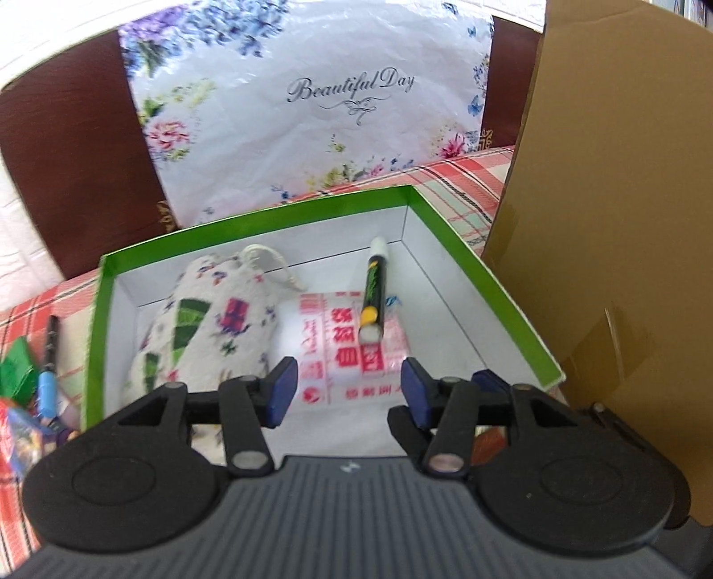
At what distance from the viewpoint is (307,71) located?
29.9cm

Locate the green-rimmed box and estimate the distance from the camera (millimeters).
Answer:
(468,263), 236 millimeters

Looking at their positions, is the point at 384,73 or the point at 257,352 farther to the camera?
the point at 384,73

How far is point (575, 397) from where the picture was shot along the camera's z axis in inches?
7.96

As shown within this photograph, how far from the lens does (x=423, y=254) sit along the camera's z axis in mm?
298

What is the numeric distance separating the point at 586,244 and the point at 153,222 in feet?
1.346

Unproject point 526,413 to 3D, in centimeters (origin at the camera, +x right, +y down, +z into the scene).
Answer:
(4.7, 3.3, 7.4)

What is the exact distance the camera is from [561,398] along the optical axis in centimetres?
21.4

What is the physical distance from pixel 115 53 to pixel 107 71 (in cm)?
1.9

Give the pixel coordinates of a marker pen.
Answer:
[373,290]

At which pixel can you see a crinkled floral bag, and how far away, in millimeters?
[312, 110], 335 millimeters

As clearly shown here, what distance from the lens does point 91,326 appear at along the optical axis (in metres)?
0.173

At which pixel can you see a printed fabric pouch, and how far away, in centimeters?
[200, 329], 18.0 centimeters

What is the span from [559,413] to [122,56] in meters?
0.381

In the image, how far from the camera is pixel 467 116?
0.443 meters

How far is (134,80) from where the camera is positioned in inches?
8.47

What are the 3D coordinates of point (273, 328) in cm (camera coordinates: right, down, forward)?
(-4.7, 2.6, 20.7)

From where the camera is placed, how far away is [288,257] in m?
0.293

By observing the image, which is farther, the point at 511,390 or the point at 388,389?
the point at 388,389

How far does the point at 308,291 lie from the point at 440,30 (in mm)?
373

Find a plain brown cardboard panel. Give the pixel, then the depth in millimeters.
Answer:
[614,222], 149 millimeters

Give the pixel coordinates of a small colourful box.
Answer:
[19,434]

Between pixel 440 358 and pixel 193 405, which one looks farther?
pixel 440 358
